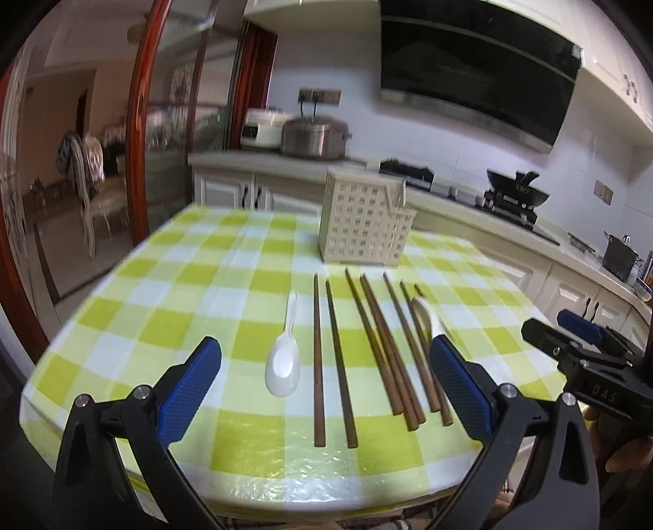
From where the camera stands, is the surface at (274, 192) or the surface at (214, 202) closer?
surface at (274, 192)
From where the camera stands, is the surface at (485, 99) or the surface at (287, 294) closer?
surface at (287, 294)
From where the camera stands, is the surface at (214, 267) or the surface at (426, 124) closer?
surface at (214, 267)
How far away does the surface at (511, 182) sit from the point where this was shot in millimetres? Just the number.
706
